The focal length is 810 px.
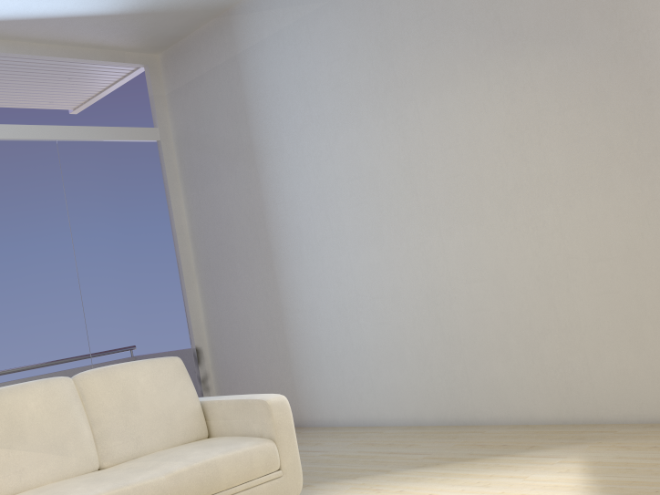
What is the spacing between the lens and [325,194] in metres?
6.24

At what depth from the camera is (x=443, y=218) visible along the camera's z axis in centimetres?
544

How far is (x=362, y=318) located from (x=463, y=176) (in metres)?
1.41

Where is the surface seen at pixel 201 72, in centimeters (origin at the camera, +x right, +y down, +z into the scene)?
(-115, -157, 726)

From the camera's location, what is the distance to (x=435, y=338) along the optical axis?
5.57 meters

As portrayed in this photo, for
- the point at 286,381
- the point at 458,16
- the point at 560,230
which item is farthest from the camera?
the point at 286,381

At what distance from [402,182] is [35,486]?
123 inches

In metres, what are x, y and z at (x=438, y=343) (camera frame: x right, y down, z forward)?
(0.74, 0.66, 5.56)

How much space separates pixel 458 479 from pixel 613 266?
154 centimetres

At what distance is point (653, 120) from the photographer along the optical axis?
14.3 ft

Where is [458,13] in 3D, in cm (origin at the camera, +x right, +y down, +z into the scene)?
(83, -151, 521)

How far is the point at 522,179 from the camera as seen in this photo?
497 cm

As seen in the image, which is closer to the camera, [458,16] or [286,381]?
[458,16]

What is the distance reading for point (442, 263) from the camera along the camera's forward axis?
5.47m

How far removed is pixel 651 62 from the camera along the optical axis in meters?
4.34

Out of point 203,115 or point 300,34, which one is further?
point 203,115

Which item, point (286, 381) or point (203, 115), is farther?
point (203, 115)

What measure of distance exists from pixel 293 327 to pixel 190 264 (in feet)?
4.78

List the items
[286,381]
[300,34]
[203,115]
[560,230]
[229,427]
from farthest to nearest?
[203,115], [286,381], [300,34], [560,230], [229,427]

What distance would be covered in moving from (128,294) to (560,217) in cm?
396

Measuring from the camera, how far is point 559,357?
4.89 m

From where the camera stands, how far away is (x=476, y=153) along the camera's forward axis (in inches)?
205

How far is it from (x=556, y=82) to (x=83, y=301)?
4.25 meters
